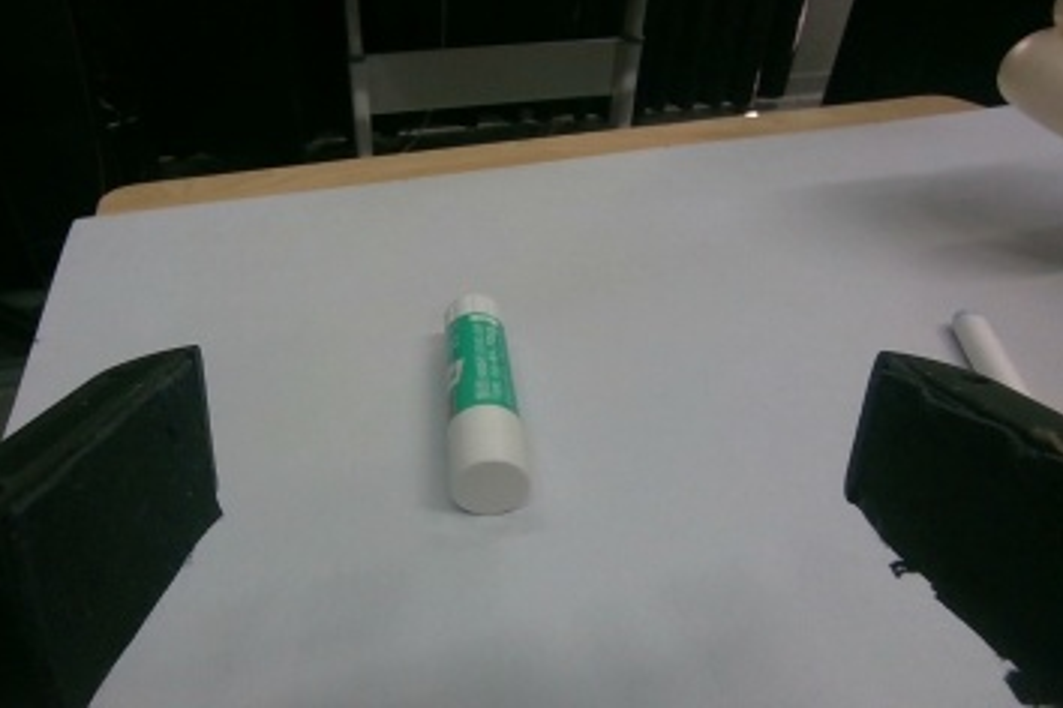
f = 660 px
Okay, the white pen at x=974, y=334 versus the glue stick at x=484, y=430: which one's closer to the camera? The glue stick.
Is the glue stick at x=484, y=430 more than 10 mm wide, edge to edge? Yes
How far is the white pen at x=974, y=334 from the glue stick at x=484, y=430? Approximately 226 mm.
